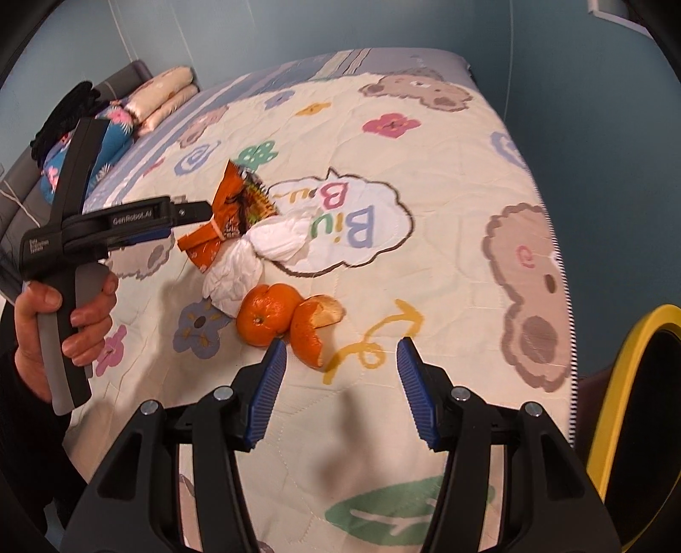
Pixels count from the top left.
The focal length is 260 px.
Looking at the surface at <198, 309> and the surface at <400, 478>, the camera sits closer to the surface at <400, 478>.
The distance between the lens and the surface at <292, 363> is 192 millimetres.
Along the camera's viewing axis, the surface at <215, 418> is 64 millimetres out.
